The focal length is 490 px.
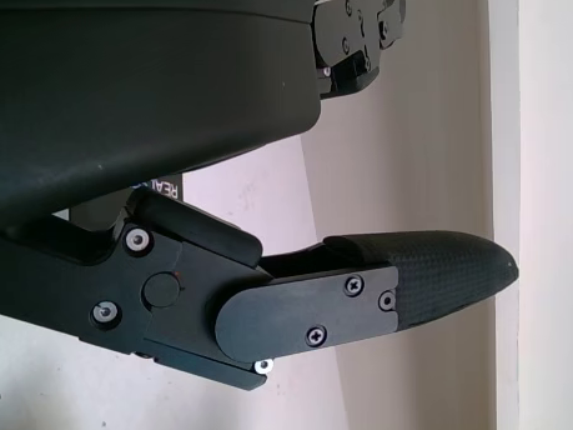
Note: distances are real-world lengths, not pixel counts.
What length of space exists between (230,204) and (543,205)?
32.1 centimetres

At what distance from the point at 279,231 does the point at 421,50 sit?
217mm

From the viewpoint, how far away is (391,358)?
22.10 inches

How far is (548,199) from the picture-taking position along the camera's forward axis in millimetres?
477

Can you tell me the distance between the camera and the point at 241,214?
0.357 metres

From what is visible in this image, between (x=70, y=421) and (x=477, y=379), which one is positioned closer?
(x=70, y=421)

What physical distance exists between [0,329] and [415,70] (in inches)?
16.39

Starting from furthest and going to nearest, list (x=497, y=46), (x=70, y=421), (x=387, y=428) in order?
(x=387, y=428)
(x=497, y=46)
(x=70, y=421)

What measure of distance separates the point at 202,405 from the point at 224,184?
0.143 m

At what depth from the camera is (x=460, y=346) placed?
1.729 feet

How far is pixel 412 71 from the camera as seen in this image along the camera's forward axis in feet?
1.547

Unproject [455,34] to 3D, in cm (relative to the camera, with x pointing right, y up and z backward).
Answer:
(15.3, 16.3, -44.9)

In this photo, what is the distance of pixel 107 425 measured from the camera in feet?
0.679

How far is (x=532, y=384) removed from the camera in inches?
21.47

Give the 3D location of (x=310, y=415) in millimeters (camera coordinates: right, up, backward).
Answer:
(22, -187, -452)

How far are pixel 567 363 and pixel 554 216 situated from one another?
0.168 meters

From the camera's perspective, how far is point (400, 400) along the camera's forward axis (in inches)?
22.77

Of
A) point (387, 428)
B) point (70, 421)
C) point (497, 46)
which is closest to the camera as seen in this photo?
point (70, 421)

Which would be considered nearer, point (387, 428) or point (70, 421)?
point (70, 421)

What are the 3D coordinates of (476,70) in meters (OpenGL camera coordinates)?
(0.173, 0.132, -0.453)

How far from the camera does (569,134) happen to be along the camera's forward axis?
0.454 m

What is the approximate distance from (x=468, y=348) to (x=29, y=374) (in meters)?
0.462
